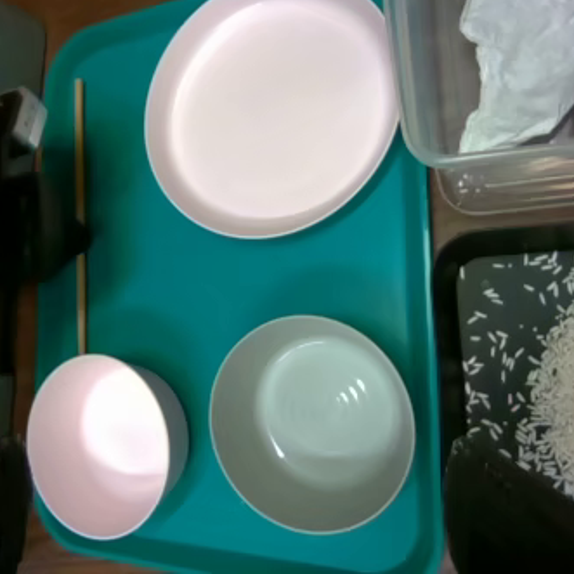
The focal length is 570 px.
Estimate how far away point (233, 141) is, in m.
0.403
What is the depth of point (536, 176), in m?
0.306
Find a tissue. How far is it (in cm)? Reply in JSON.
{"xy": [529, 19], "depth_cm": 30.0}
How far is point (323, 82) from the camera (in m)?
0.379
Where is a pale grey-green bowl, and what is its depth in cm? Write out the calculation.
Position in the image: (311, 411)
Edges: (312, 316), (312, 533)
Size in pixels = 533 - 316 = 217 px
Actual size ≈ 12.5 cm
Distance = focal length × actual size / size in pixels = 570 × 12.5 / 217 = 32.8 cm
